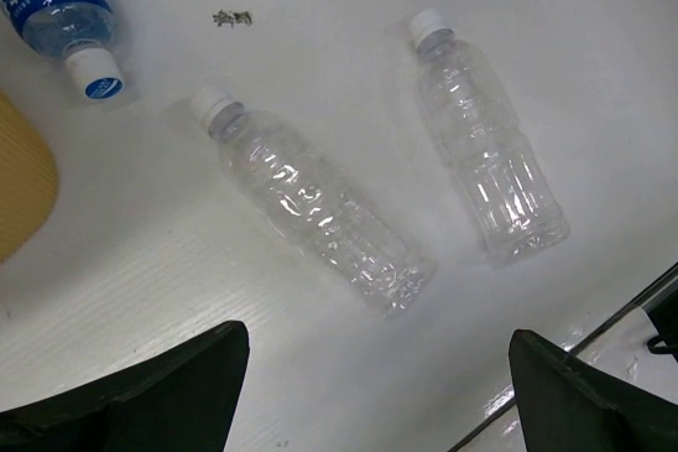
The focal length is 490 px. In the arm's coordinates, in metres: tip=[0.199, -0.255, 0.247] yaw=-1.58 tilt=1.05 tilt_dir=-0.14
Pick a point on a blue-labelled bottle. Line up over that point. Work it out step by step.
Blue-labelled bottle: pixel (64, 17)
Where the gripper would land: (319, 348)
Offset right in the picture: about -0.178 m
Offset up in the picture: about 0.211 m
Picture right, in the arm's axes = (cos(yaw), sin(yaw)) = (cos(-1.58), sin(-1.58)) = (-0.009, -1.000)
Picture up, in the arm's axes = (-sin(yaw), cos(yaw)) = (1.000, -0.009)
Move = offset right * picture right + offset up * picture up = -0.178 * (-0.009, -1.000) + 0.211 * (1.000, -0.009) = (0.213, 0.176) m
New position = tip + move = (0.199, -0.255) + (0.213, 0.176) = (0.412, -0.079) m
Length of the move = sqrt(0.213^2 + 0.176^2) = 0.276 m
Lined up before the move (within 0.02 m)? 0.276 >= 0.02, so no
